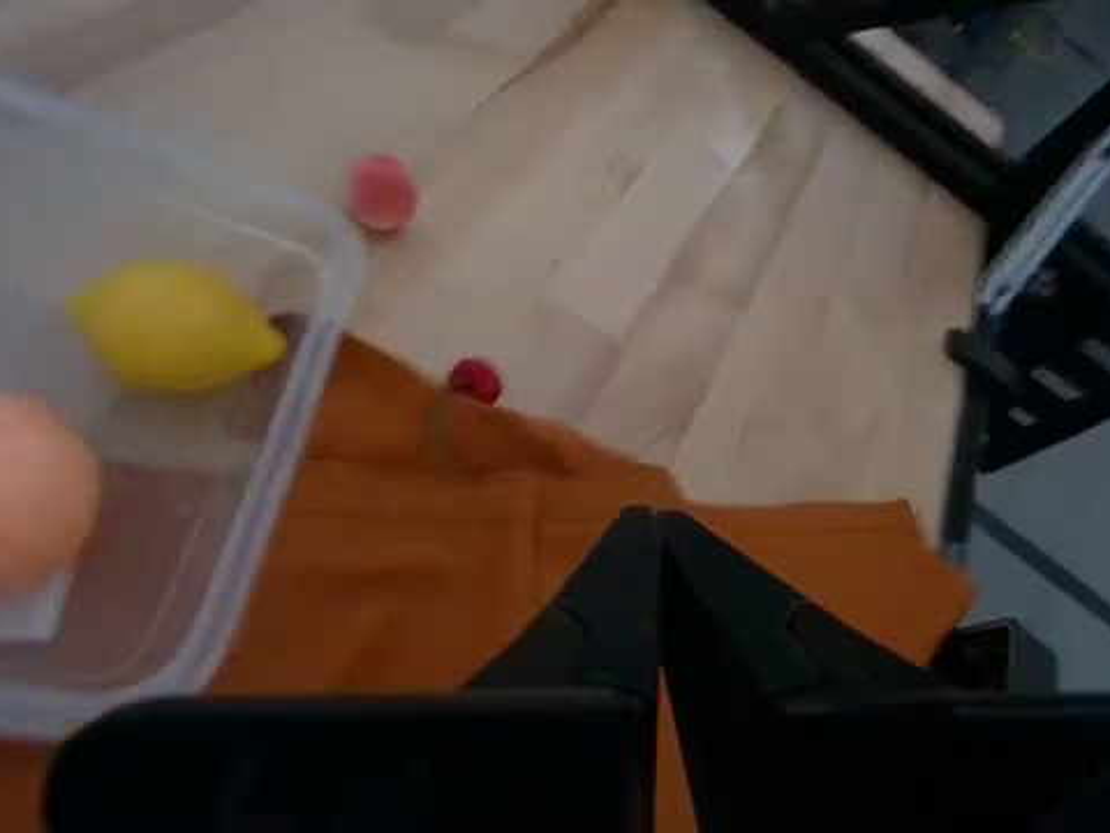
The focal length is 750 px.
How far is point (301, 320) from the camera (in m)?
0.28
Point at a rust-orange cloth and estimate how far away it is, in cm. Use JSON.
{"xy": [452, 507], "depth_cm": 27.6}
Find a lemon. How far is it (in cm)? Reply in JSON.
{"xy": [179, 334], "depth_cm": 23.5}
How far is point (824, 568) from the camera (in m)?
0.35
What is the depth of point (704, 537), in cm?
9.5
